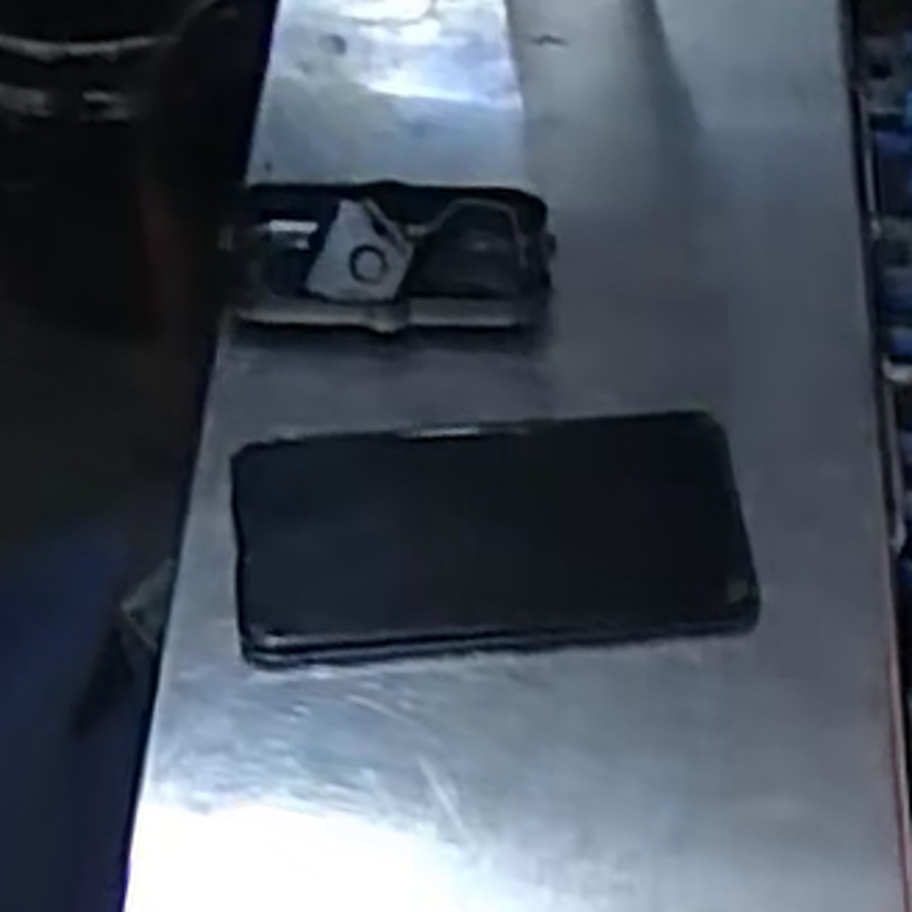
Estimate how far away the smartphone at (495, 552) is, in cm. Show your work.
Opposite edges: (236, 556), (744, 522)
Real size across the line of sight: about 16.2 cm
Size in the image = sqrt((744 - 236)^2 + (556 - 522)^2) = 509 px
Focal length: about 1730 px
Distance from the camera = focal length * real size / size in the image = 1730 * 16.2 / 509 = 55.1 cm
